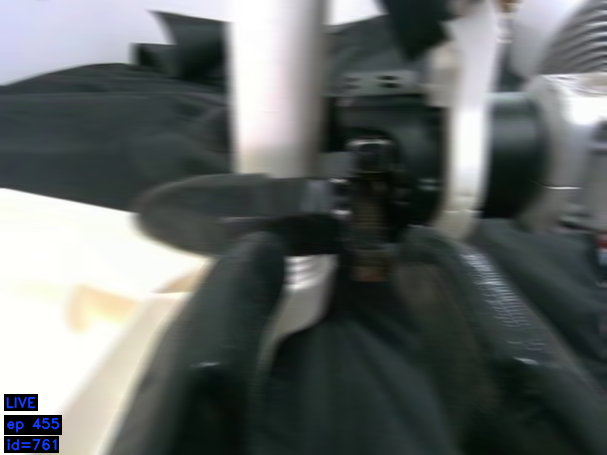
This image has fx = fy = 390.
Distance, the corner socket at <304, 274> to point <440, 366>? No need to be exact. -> 110 mm
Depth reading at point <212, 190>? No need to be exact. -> 126 mm
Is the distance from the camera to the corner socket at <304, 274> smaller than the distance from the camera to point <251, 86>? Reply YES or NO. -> NO
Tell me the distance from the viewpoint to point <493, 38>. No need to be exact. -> 102 mm
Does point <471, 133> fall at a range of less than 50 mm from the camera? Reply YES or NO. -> NO
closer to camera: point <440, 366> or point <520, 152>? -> point <440, 366>
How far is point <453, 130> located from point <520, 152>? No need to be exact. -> 26 mm
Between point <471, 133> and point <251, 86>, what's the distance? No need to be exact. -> 79 mm
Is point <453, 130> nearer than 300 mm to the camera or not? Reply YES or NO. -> YES
